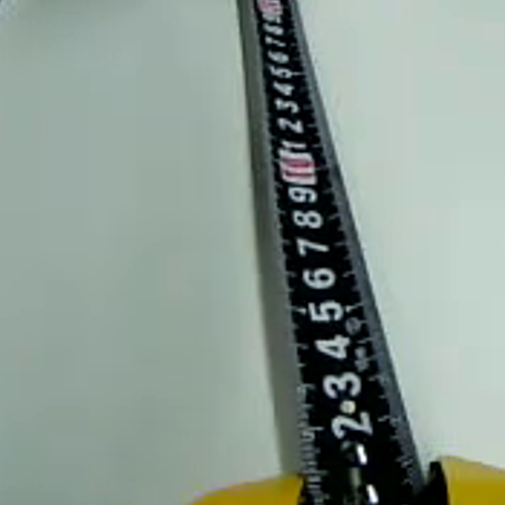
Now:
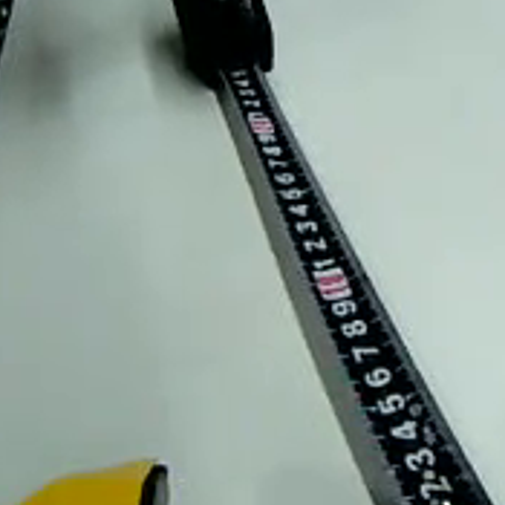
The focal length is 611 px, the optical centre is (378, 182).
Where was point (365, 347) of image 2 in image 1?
[313, 242]
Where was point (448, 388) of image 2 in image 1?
[404, 312]
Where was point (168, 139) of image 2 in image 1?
[173, 15]
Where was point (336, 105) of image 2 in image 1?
out of view
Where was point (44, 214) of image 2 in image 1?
[30, 75]
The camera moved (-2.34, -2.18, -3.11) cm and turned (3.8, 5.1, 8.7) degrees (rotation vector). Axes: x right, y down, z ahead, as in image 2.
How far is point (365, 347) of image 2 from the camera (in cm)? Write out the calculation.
Same point in image 1: (313, 242)
Lens distortion: small
Without the rotation = (313, 242) rotated by (-3.8, -5.1, -8.7) degrees = (270, 298)
Parallax in x = 270 - 365 = -95 px
Pixels from centre = 270 - 378 = -108 px
Depth = (focal length * move right - pixels from centre * move ahead) / parallax = (611 * (-2.34) - (-108) * (-3.11)) / (-95) = (-1429.74 - 335.88) / (-95) = -1765.62 / (-95) = 18.6 cm
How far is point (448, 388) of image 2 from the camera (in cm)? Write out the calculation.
Same point in image 1: (404, 312)
Lens distortion: too large to triangulate
Depth: about 18.8 cm
